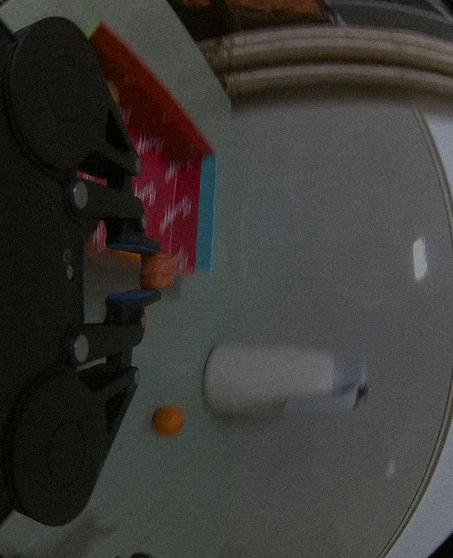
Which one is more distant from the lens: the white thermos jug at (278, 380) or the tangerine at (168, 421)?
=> The white thermos jug is farther.
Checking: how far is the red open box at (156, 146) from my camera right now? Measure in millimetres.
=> The depth is 286 millimetres.
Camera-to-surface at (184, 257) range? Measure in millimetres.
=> The camera is 313 millimetres from the surface at (184, 257).
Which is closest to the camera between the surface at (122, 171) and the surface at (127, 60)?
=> The surface at (122, 171) is closer to the camera.
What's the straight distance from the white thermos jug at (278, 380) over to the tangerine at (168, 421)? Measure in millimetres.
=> Around 179 millimetres, point to point.
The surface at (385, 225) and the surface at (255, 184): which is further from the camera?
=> My answer is the surface at (255, 184).
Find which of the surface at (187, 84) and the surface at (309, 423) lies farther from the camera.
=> Farther: the surface at (309, 423)
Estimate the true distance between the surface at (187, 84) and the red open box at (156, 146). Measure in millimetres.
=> Roughly 186 millimetres.
